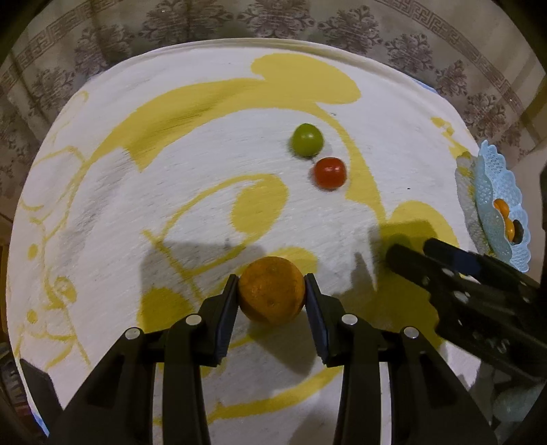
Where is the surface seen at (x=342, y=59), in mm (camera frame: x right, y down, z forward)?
(118, -278, 255)

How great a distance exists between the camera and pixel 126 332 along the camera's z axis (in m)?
0.063

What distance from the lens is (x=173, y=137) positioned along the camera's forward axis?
17.1 centimetres

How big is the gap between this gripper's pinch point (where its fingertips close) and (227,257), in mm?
39

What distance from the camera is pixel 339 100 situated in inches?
8.57

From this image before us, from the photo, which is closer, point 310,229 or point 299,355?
point 299,355

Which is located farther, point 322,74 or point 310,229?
point 322,74

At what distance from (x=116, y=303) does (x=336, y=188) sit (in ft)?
0.686

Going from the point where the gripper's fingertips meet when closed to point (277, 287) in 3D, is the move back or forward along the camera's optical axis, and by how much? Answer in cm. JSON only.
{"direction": "back", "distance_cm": 2.8}

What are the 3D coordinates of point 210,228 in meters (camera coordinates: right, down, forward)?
(-0.046, 0.002, 0.155)

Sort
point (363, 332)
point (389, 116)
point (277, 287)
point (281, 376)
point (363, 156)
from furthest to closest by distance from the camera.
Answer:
point (389, 116) → point (363, 156) → point (281, 376) → point (277, 287) → point (363, 332)

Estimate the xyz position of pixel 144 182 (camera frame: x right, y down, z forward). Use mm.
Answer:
(-110, -37, 155)

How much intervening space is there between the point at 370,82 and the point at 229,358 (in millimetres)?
388

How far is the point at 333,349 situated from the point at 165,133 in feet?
0.691

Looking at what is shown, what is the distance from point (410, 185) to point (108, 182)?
0.304 metres

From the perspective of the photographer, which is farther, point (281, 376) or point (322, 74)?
point (322, 74)

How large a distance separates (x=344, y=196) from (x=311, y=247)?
5.7 centimetres

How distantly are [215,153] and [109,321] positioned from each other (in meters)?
0.170

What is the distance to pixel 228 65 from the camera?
21.8 centimetres

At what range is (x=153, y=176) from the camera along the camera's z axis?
158 millimetres

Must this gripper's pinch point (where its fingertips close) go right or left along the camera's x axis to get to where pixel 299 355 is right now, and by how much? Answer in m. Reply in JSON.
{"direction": "right", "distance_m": 0.021}

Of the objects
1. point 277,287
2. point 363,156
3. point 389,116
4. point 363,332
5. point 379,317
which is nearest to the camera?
point 363,332

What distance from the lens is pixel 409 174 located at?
0.196m

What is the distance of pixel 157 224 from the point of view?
0.148 metres

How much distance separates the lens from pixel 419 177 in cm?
19.6

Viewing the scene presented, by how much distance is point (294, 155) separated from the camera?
0.184 meters

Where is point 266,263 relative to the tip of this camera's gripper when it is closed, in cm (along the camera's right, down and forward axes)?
(-0.3, -1.5, -2.0)
